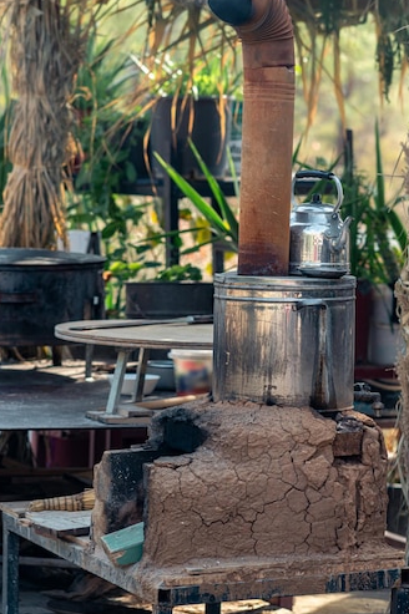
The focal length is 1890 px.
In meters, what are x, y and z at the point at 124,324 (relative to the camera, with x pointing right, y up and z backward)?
(-0.32, -0.07, -7.54)

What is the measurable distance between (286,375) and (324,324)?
0.20 meters

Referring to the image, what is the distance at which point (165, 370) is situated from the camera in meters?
8.65

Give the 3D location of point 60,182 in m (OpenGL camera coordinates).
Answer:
(-0.77, 0.67, -10.14)

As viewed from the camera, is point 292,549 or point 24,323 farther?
point 24,323

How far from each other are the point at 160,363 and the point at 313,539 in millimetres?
3292

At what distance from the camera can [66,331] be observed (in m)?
7.13

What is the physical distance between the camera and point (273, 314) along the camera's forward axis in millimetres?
5688

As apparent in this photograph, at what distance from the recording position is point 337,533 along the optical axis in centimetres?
566

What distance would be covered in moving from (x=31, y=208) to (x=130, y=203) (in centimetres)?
384

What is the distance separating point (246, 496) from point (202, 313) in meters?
4.01

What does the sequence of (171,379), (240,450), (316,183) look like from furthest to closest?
1. (316,183)
2. (171,379)
3. (240,450)

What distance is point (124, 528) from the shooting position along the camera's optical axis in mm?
5731

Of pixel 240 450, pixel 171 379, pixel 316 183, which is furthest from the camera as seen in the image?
pixel 316 183

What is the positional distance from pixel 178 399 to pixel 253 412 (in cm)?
200

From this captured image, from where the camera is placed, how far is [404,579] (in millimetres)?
5753

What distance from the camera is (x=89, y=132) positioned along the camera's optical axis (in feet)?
39.0

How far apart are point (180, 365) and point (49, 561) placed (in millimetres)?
998

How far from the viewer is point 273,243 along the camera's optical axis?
19.5 feet

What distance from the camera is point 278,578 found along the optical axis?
18.1ft

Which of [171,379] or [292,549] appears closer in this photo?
[292,549]

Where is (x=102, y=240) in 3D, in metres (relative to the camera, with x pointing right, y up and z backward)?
(-0.69, 0.45, -12.82)
